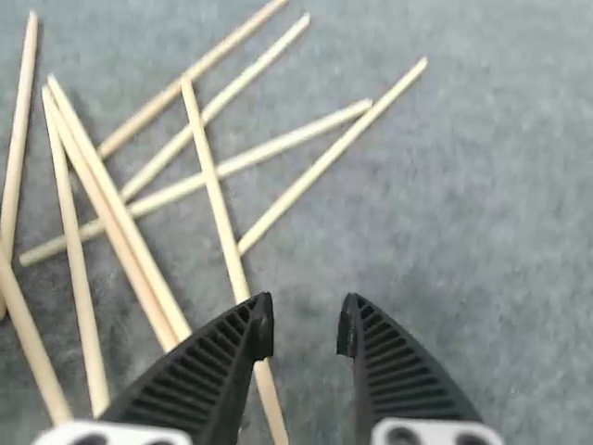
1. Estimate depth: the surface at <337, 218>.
I'd say 20.5 cm.
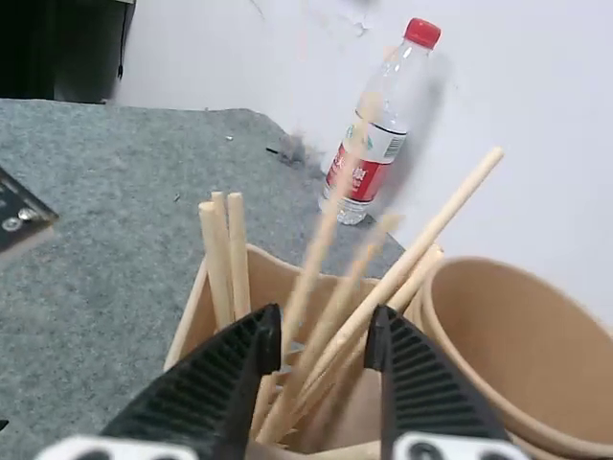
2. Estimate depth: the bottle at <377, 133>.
I'd say 49.3 cm.
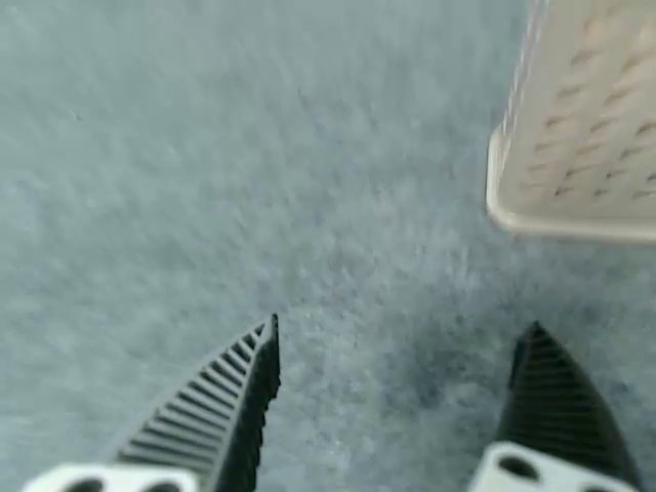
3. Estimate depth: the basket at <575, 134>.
I'd say 18.0 cm.
